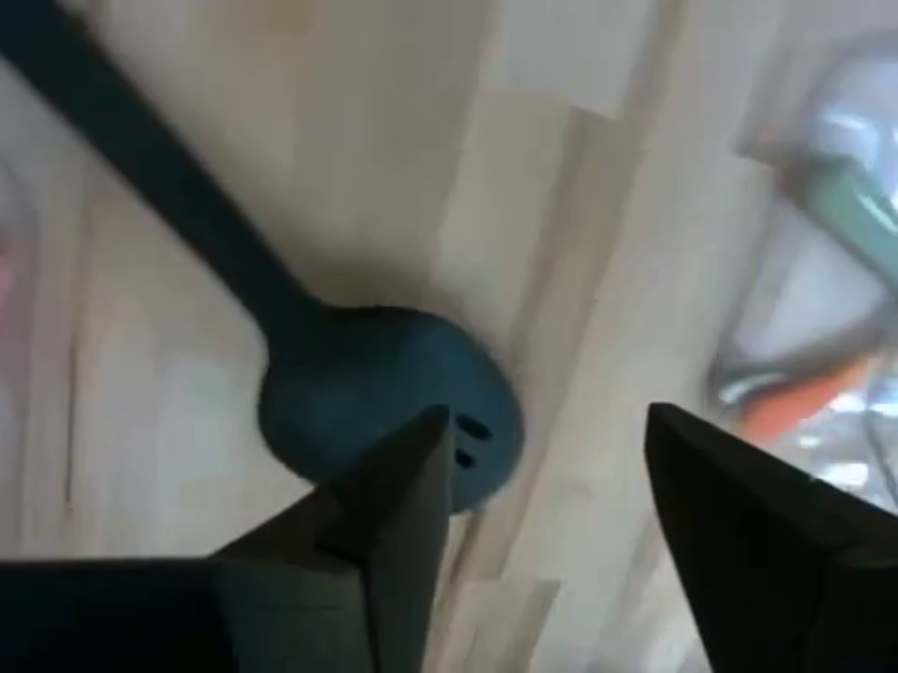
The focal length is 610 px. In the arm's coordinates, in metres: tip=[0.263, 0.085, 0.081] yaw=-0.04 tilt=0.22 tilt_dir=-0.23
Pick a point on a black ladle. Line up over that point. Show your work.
Black ladle: at (365, 363)
Going straight down, the gripper lands at: (475, 278)
Offset right in the image ~ -0.035 m
Offset up in the image ~ -0.016 m
Image right, in the arm's axes = (cos(yaw), sin(yaw)) = (cos(-0.04), sin(-0.04)) = (0.999, -0.040)
Image up, in the arm's axes = (-sin(yaw), cos(yaw)) = (0.040, 0.999)
Move = offset right * image right + offset up * image up = -0.035 * (0.999, -0.040) + (-0.016) * (0.040, 0.999) = (-0.036, -0.015) m
Target = tip + move = (0.263, 0.085) + (-0.036, -0.015) = (0.227, 0.070) m
Distance to move = sqrt((-0.036)**2 + (-0.015)**2) = 0.039 m
Lined up to begin with (within 0.02 m)? 0.039 >= 0.02, so no
